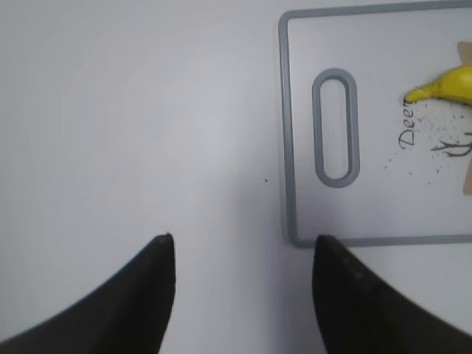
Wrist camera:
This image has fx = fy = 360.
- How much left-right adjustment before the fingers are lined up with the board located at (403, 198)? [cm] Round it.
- Right 15 cm.
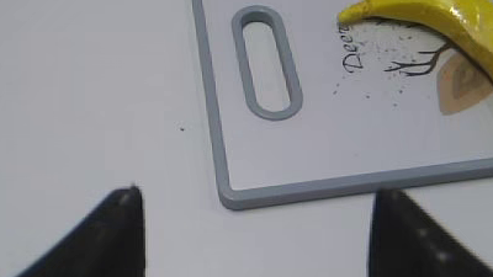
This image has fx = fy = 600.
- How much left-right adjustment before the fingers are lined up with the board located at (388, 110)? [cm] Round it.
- Right 9 cm.
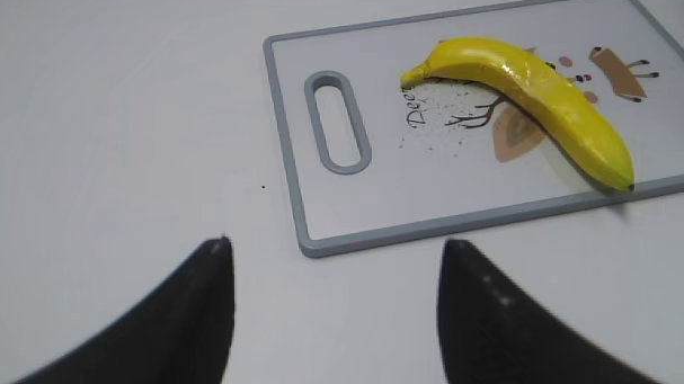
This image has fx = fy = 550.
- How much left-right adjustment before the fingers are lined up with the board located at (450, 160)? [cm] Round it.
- Right 9 cm.
